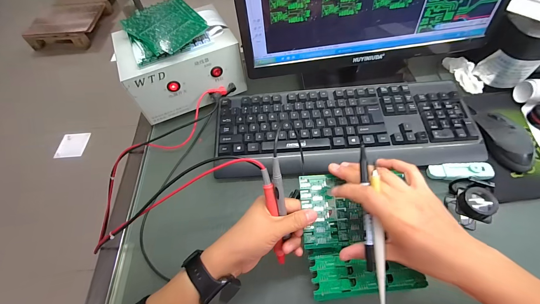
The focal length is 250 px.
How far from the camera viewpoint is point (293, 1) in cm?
37.8

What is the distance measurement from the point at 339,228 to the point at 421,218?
0.317ft

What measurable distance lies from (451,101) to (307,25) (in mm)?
390

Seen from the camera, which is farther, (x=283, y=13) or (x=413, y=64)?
(x=413, y=64)

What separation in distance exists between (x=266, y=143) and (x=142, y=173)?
0.233 metres

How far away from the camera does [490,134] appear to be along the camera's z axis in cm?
40.3

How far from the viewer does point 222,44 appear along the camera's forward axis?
425 mm

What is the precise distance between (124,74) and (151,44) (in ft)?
0.217

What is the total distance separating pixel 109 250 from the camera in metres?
0.378

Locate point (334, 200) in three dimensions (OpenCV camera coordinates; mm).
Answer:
(81, 61, 315)

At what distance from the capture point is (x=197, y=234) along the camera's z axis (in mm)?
399

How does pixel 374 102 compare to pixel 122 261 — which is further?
pixel 374 102

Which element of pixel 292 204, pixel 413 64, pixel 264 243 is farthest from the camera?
pixel 413 64

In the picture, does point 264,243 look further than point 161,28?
No

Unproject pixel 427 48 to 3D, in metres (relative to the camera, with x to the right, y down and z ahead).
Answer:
(0.380, -0.249, 0.602)

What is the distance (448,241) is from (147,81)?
45.9cm

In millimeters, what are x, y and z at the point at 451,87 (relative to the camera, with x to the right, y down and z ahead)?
(323, -116, 445)

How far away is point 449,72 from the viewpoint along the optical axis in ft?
1.726

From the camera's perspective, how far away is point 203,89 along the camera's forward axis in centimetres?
47.2

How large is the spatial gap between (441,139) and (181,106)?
18.16 inches

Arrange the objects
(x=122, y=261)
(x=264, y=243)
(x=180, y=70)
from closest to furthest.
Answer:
(x=264, y=243), (x=122, y=261), (x=180, y=70)

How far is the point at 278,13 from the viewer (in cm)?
38.9

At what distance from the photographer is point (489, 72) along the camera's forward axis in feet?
1.542
